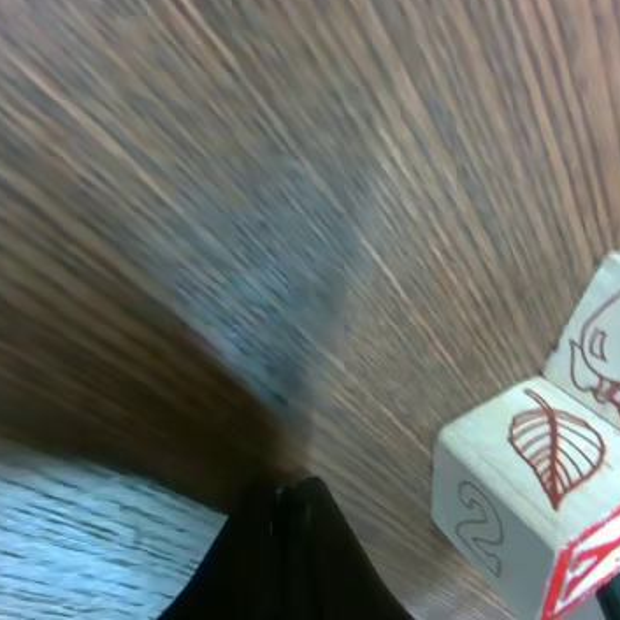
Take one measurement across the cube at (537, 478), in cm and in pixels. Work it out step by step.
True span ≈ 4.0 cm
Opposite edges: (476, 409), (618, 569)
Apparent span = √((618 - 476)² + (569 - 409)²) = 214 px
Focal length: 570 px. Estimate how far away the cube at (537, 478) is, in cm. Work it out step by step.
Distance = focal length · true span / apparent span = 570 · 4.0 / 214 = 10.7 cm
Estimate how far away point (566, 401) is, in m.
0.11
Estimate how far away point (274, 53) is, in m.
0.06
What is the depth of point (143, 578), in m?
0.09
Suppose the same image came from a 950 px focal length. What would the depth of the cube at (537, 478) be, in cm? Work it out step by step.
Distance = focal length · true span / apparent span = 950 · 4.0 / 214 = 17.8 cm
